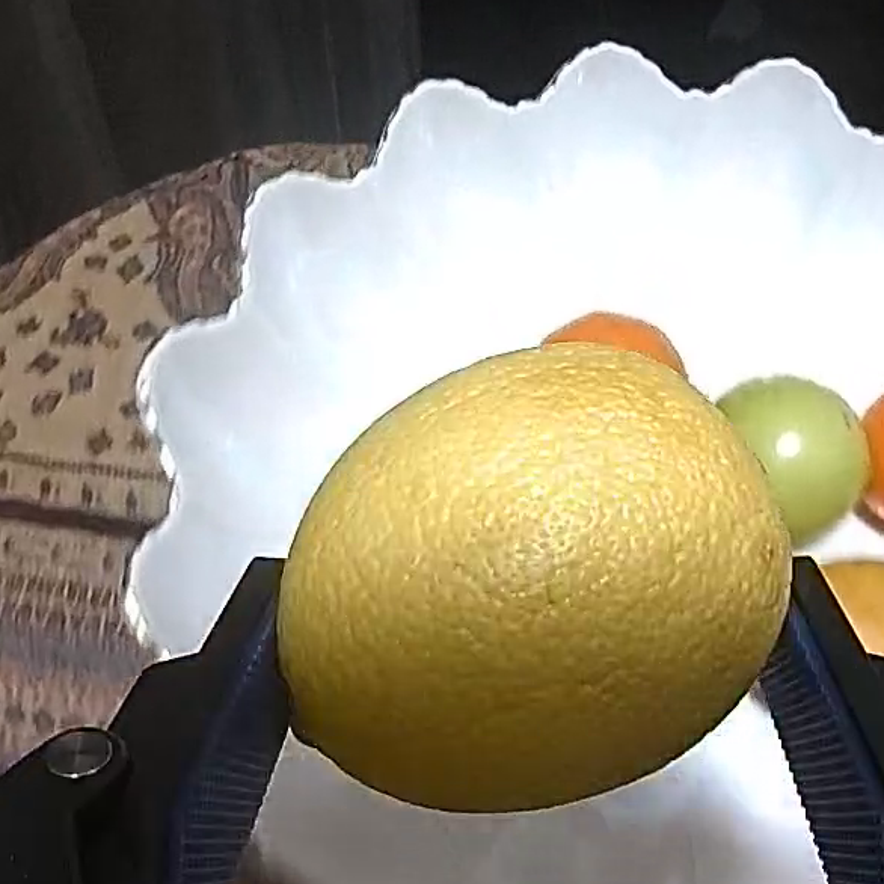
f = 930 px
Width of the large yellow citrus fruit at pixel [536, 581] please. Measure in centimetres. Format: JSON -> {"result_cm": 5.7}
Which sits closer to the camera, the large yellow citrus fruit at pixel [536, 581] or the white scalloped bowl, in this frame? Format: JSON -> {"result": "large yellow citrus fruit"}
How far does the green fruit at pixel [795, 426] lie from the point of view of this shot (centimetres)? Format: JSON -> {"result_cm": 23.3}
